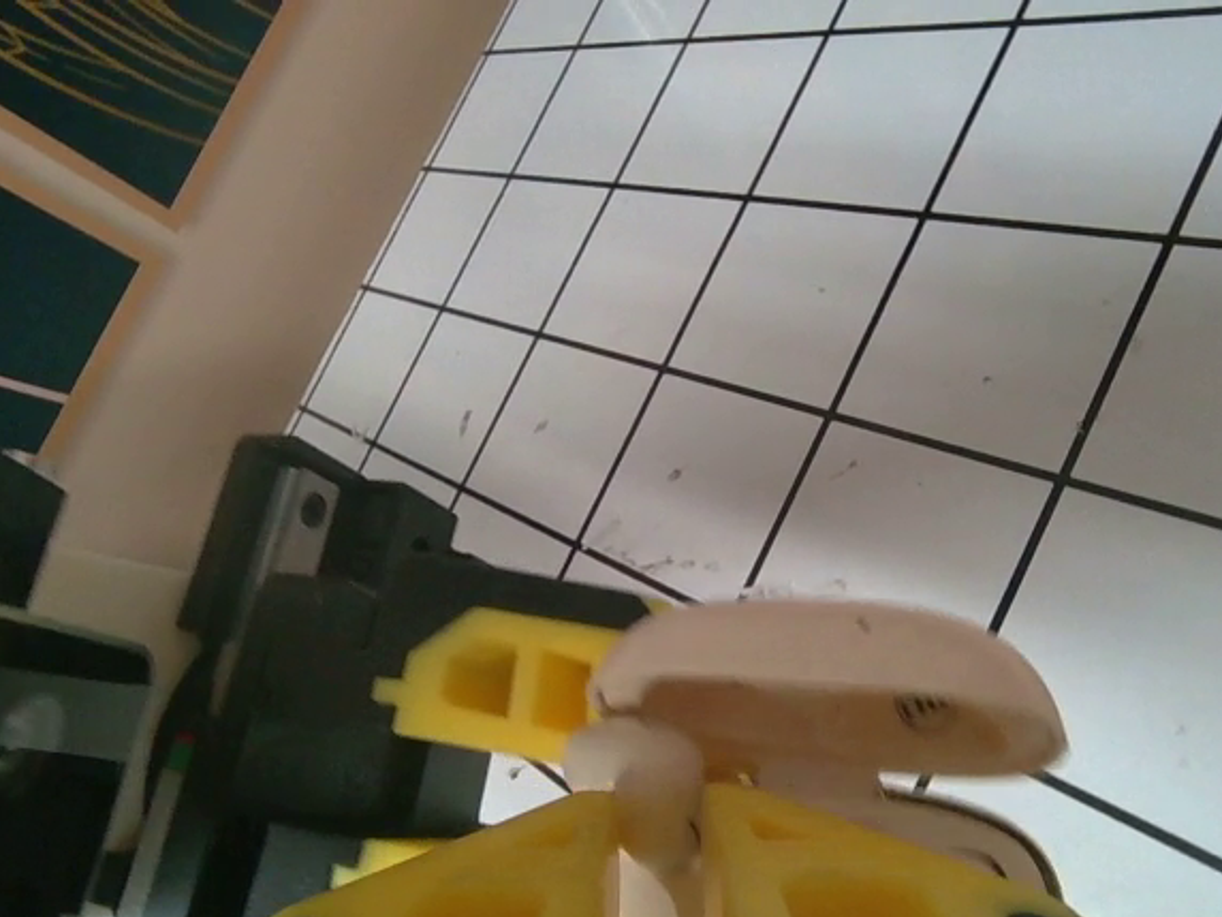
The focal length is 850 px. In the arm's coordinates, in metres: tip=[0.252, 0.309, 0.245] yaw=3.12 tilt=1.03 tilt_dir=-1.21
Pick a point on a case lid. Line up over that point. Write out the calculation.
Case lid: pixel (834, 685)
Spot straight below the gripper: (659, 833)
Error right in the image ≈ 0.021 m
Error up in the image ≈ 0.013 m
Image right, in the arm's axes = (cos(yaw), sin(yaw)) = (cos(3.12), sin(3.12)) = (-1.000, 0.022)
Image up, in the arm's axes = (-sin(yaw), cos(yaw)) = (-0.022, -1.000)
Move = error right × image right + error up × image up = 0.021 × (-1.000, 0.022) + 0.013 × (-0.022, -1.000) = (-0.021, -0.013) m
Goal = tip + move = (0.252, 0.309) + (-0.021, -0.013) = (0.231, 0.296) m
Length of the move = √((-0.021)² + (-0.013)²) = 0.025 m
Lined up before the move (within 0.02 m)? 0.025 ≥ 0.02, so no
